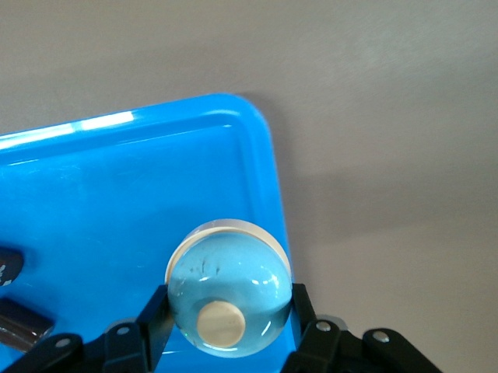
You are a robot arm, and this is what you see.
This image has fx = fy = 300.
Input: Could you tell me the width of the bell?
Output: around 0.054 meters
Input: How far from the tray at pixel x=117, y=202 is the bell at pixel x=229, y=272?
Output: around 0.185 meters
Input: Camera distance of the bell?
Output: around 0.120 meters
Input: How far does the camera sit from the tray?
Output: around 0.268 meters
